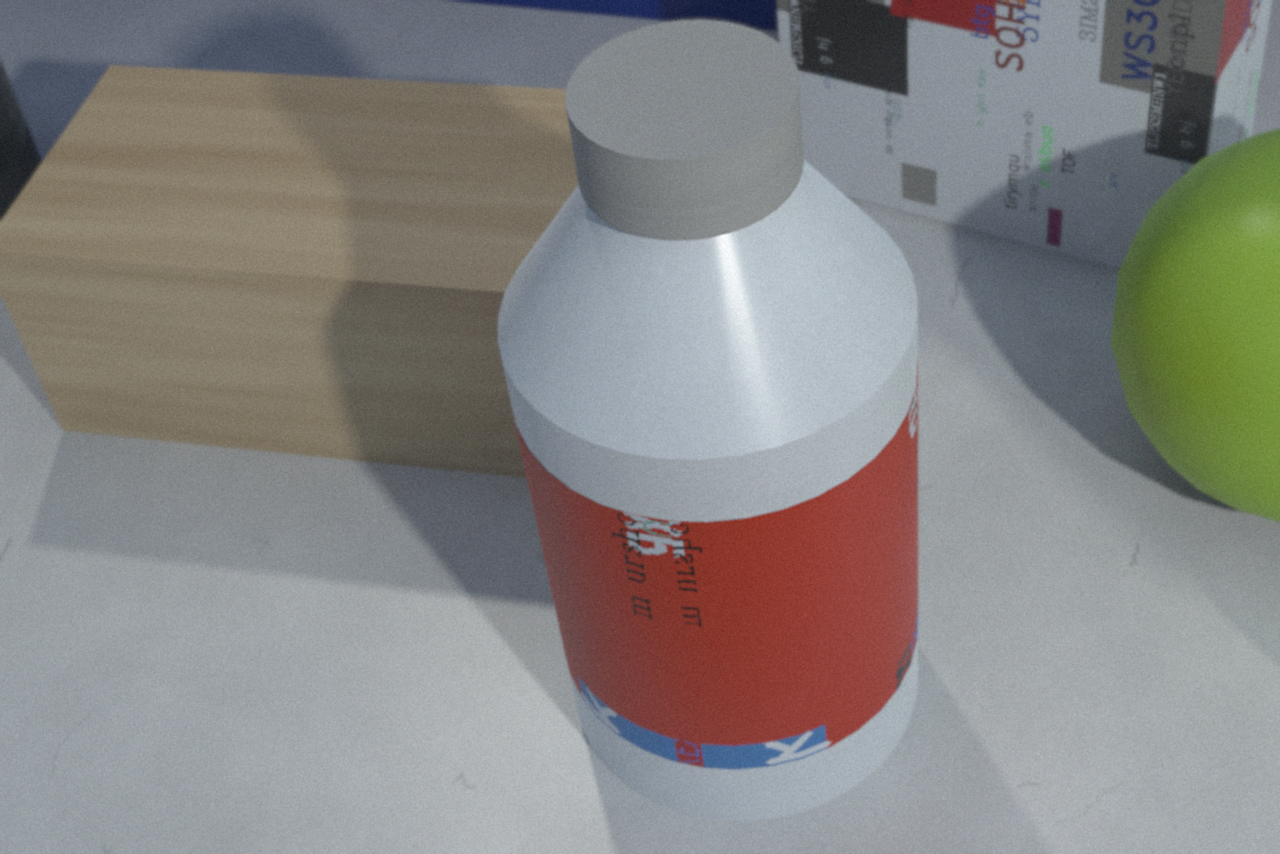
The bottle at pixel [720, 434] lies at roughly 25 cm from the camera.
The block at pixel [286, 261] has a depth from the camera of 35 cm.
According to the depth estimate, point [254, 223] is 36 cm from the camera.
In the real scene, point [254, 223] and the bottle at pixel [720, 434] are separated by 14 cm, point to point.
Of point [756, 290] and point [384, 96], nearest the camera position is point [756, 290].
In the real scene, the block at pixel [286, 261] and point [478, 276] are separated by 4 cm, point to point.
